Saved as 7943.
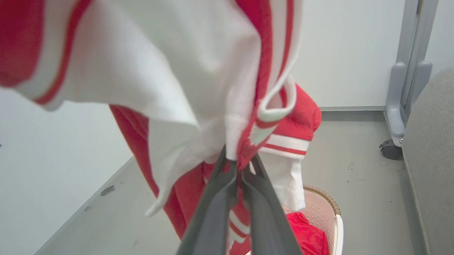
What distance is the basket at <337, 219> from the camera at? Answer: The depth is 37.4 cm.
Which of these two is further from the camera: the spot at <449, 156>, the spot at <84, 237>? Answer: The spot at <84, 237> is further.
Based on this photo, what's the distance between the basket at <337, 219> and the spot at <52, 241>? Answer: That's roughly 93.3 cm.
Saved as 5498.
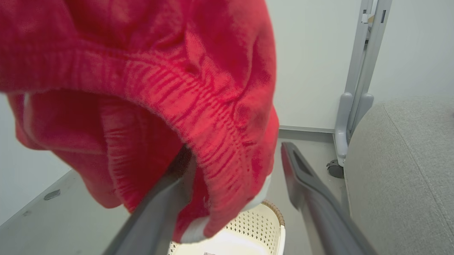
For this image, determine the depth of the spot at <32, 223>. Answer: Looks like 69.3 cm.
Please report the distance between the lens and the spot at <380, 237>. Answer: The camera is 30.6 cm from the spot at <380, 237>.
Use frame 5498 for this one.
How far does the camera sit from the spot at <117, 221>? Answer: It's roughly 66.5 cm from the lens.
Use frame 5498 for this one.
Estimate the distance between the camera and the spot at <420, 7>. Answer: That's 55.7 cm.
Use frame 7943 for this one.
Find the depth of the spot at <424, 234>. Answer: I'd say 34.5 cm.
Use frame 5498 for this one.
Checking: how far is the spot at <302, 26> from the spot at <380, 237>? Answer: Around 62.8 cm.
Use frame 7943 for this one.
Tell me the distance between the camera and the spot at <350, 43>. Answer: About 65.8 cm.
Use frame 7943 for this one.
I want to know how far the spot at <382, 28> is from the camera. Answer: Depth: 60.3 cm.
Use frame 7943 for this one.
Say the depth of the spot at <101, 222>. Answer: 74.9 cm.
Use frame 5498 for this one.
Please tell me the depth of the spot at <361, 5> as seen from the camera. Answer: About 60.5 cm from the camera.
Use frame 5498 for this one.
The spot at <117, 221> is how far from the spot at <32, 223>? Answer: About 32.0 cm, straight-line.
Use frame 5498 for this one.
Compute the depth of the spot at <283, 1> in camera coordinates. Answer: That's 66.4 cm.
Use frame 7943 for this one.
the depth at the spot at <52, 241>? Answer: It's 72.6 cm away.
